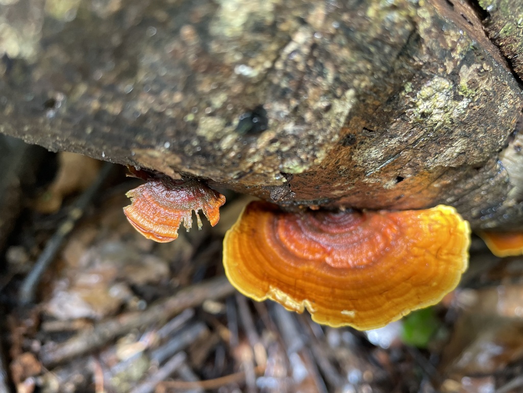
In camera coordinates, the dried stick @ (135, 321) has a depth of 5.7in.
